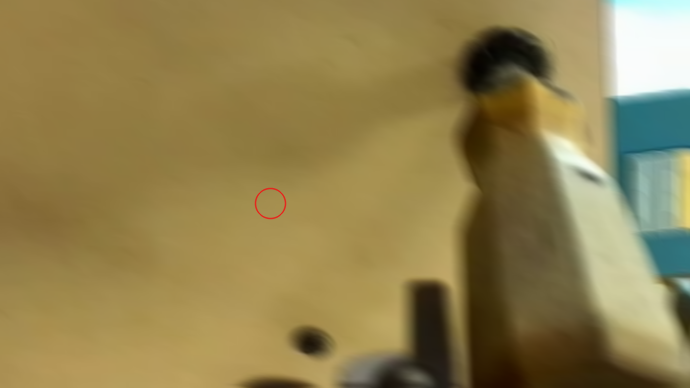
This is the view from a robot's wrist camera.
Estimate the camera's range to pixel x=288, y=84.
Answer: 28.9 cm
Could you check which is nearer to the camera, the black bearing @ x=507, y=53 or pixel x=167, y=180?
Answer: the black bearing @ x=507, y=53
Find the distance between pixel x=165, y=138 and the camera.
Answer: 30.4 cm
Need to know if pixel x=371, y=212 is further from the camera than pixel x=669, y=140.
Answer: no
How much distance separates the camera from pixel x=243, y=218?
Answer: 31.5 cm
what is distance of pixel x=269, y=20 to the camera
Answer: 28.0 cm
